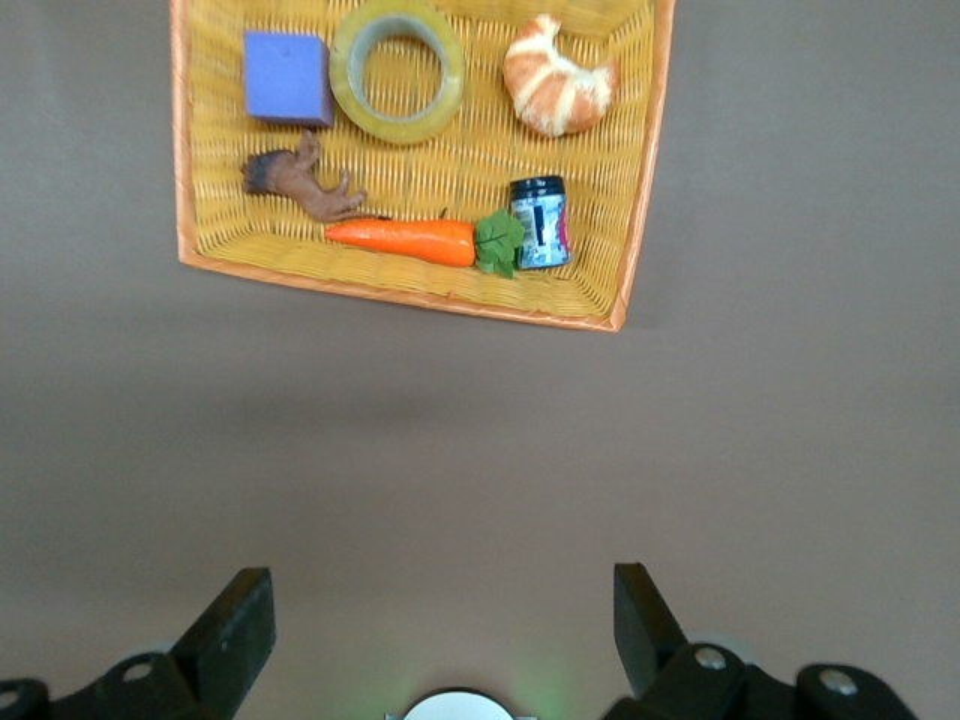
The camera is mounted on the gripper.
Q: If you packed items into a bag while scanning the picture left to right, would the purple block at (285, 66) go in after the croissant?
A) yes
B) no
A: B
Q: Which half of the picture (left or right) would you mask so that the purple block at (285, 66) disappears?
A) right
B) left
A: B
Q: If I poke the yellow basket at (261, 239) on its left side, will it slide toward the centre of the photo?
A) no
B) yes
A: B
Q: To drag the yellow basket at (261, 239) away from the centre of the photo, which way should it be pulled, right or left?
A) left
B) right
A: A
